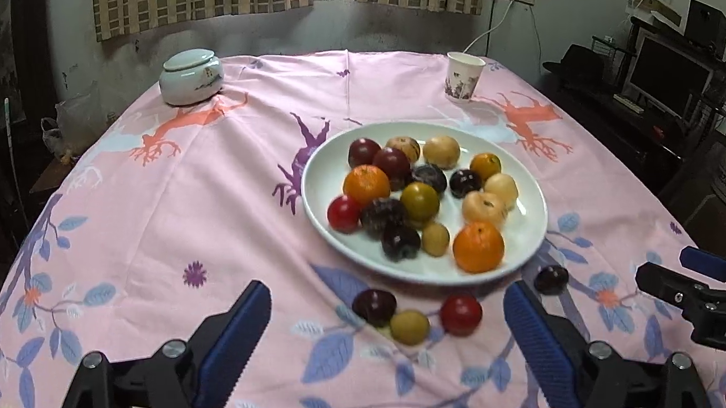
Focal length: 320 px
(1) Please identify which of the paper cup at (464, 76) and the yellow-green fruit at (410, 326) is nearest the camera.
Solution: The yellow-green fruit
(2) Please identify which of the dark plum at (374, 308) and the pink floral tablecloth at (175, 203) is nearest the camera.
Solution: The dark plum
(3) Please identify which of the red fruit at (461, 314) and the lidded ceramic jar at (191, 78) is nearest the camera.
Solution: The red fruit
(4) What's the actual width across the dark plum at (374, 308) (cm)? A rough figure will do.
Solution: Roughly 3 cm
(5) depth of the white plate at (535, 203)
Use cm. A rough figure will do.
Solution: Roughly 33 cm
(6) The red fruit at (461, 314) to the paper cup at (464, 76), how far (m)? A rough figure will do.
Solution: Roughly 0.44 m
